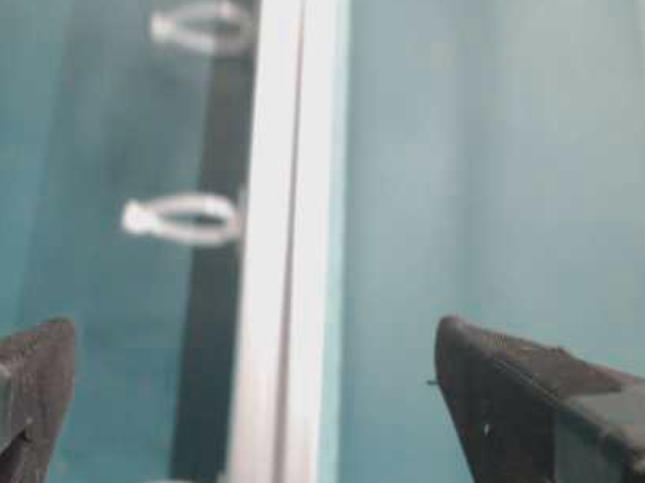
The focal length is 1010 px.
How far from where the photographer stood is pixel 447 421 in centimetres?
39.2

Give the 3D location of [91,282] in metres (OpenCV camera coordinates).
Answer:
(-0.093, 0.016, 0.404)

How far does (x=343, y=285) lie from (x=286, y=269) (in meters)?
0.059

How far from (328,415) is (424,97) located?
0.163 meters

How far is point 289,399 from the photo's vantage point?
0.333 meters

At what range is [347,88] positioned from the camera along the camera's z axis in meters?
0.467

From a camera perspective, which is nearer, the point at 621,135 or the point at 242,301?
the point at 242,301

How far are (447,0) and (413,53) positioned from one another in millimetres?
38

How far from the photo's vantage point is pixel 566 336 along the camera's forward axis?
416mm

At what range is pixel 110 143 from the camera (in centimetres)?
43.8

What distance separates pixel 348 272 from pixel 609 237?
0.115 meters

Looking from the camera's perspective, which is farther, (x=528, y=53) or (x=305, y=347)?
(x=528, y=53)

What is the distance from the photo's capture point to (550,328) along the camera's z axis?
418mm

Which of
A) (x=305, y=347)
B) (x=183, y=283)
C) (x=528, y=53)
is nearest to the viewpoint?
(x=305, y=347)

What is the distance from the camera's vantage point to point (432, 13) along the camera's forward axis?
0.495 meters

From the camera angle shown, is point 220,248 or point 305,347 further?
point 220,248

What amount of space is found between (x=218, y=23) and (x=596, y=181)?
7.36 inches

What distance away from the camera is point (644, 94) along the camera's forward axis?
1.584 ft

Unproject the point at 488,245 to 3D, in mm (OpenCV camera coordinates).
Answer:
(70, 2, 434)

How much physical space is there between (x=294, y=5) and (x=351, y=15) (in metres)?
0.063

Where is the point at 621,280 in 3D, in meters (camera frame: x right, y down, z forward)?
(0.125, 0.016, 0.432)

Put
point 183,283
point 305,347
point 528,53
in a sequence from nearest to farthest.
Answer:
point 305,347 < point 183,283 < point 528,53

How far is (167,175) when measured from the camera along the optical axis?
0.433m
